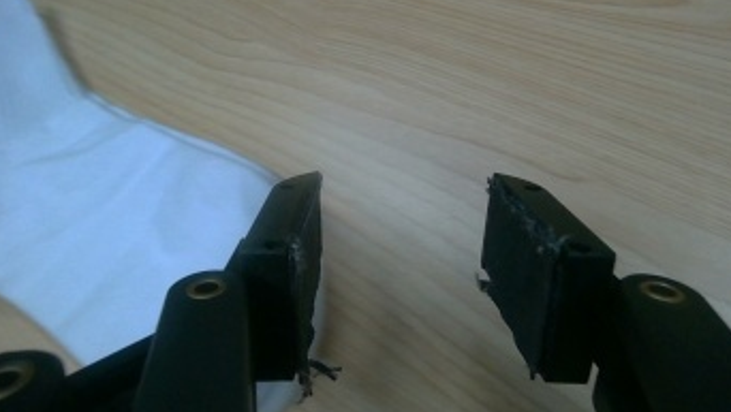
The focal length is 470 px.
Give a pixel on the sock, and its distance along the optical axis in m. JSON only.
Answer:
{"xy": [67, 214], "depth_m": 0.183}

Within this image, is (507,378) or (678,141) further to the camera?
(678,141)

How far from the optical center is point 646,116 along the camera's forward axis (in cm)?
16.4

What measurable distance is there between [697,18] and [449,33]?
9.5 centimetres

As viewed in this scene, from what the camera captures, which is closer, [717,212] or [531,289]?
[531,289]

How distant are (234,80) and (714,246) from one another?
7.51 inches

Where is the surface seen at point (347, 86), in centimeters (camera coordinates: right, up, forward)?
(-0.8, 5.0, 19.4)

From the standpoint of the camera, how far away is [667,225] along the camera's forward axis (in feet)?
0.478

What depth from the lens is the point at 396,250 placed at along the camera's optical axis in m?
0.157

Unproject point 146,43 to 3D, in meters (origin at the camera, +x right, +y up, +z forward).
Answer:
(-0.111, 0.083, 0.231)

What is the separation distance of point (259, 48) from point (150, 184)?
0.265 feet

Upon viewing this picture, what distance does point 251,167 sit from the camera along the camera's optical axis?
18.3 cm

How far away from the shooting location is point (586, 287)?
0.072 m

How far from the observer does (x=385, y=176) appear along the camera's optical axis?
0.562ft

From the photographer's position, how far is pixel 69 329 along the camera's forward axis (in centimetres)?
16.2

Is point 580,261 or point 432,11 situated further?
point 432,11

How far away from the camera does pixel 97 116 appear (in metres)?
0.210

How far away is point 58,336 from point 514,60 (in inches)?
7.80
